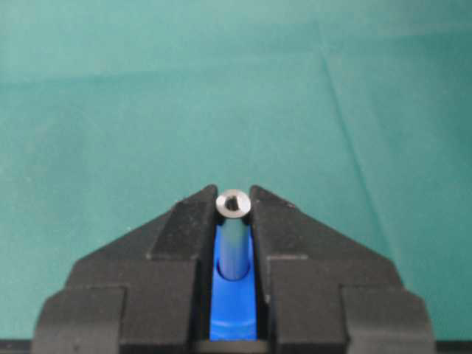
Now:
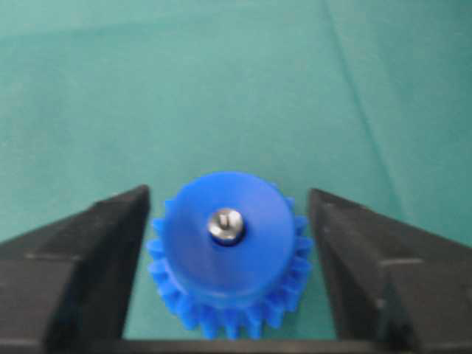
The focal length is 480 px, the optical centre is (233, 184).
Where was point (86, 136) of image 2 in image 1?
[104, 174]
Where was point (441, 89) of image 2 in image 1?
[427, 140]
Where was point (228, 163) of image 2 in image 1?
hidden
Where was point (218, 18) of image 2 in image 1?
[226, 69]
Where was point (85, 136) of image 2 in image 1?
[102, 174]
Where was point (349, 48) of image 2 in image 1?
[344, 100]
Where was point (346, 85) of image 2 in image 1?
[341, 134]
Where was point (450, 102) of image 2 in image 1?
[435, 151]
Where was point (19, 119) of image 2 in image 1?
[43, 156]
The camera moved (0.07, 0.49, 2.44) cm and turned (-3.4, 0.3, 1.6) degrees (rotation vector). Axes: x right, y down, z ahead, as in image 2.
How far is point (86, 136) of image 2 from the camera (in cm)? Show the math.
Same point in image 1: (104, 174)
Lens distortion: small
With the camera's turn undone = (104, 174) rotated by (3.4, -0.3, -1.6) degrees = (100, 149)
Disparity in x = 100 - 86 = 14 px
Pixels from centre = 100 - 233 = -133 px
Depth = (focal length * move right - pixels from centre * move ahead) / disparity = (480 * 0.07 - (-133) * 2.44) / 14 = (33.6 - (-324.52)) / 14 = 358.12 / 14 = 25.6 cm
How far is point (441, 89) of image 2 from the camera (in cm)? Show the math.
Same point in image 1: (427, 140)
Lens distortion: small
With the camera's turn undone = (427, 140) rotated by (3.4, -0.3, -1.6) degrees = (424, 106)
Disparity in x = 424 - 441 = -17 px
Pixels from centre = 424 - 233 = 191 px
Depth = (focal length * move right - pixels from centre * move ahead) / disparity = (480 * 0.07 - 191 * 2.44) / (-17) = (33.6 - 466.04) / (-17) = -432.44 / (-17) = 25.4 cm
